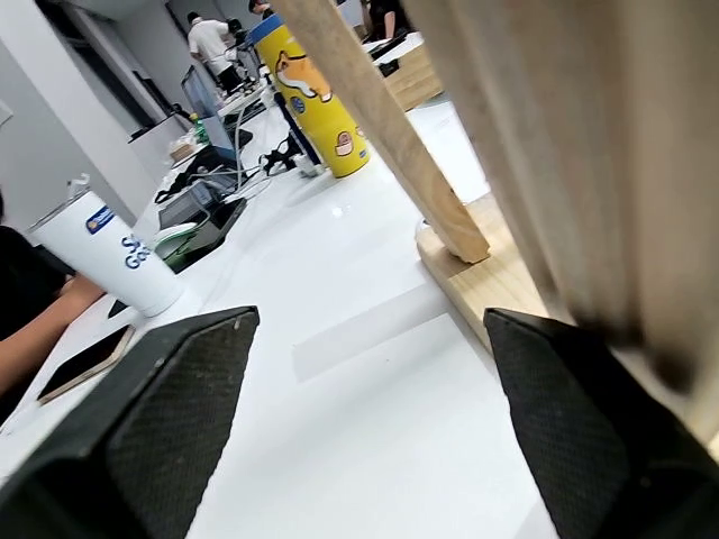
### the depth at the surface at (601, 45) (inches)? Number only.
1.8

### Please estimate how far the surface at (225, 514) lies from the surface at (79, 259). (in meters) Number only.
0.378

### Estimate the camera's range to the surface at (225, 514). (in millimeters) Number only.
202

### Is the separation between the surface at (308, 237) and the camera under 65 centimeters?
yep

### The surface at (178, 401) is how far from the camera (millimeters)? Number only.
62

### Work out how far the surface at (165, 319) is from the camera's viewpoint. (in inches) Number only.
17.9

